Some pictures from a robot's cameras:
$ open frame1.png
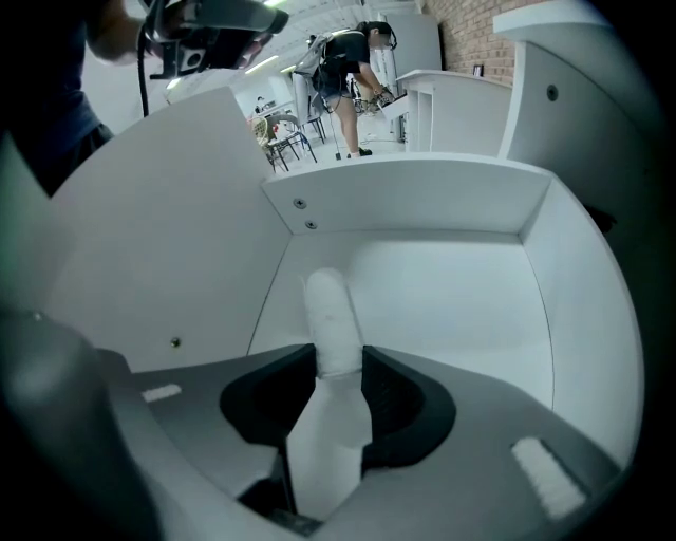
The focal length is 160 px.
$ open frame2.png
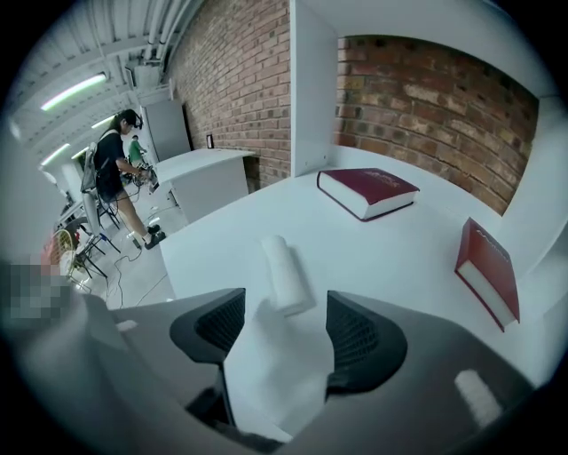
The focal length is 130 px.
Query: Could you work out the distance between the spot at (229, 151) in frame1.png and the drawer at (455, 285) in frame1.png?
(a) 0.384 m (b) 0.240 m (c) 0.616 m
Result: b
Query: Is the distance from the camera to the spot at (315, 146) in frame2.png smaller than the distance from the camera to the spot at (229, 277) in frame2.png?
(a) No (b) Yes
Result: a
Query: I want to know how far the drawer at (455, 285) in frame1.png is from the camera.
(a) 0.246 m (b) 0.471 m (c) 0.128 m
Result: c
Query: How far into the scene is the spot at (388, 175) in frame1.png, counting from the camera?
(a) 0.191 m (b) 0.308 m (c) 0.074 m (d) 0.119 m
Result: d
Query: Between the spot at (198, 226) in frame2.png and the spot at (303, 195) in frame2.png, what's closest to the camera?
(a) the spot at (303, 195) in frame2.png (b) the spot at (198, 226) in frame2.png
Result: b
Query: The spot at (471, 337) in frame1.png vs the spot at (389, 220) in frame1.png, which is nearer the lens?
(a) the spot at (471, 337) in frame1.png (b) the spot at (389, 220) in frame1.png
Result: a
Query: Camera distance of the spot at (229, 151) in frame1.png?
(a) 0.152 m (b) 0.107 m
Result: b
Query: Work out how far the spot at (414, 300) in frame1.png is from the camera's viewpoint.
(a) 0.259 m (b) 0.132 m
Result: b
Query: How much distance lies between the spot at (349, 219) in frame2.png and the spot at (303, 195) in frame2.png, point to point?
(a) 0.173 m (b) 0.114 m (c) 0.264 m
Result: b
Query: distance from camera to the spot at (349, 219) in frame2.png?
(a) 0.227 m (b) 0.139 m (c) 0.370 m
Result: a
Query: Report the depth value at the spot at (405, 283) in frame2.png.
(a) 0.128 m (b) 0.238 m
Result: a
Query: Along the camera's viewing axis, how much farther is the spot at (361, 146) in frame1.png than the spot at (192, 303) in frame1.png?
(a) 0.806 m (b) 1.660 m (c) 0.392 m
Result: b
